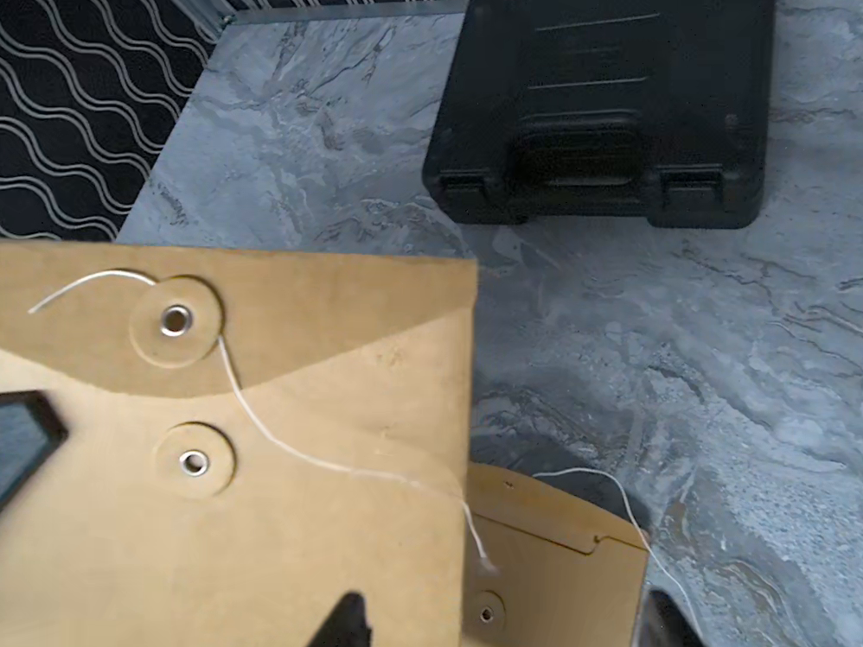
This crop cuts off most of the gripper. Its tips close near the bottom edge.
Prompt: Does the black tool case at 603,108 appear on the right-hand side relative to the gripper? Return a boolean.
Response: True

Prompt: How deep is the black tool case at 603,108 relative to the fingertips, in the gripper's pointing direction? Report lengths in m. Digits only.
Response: 0.345

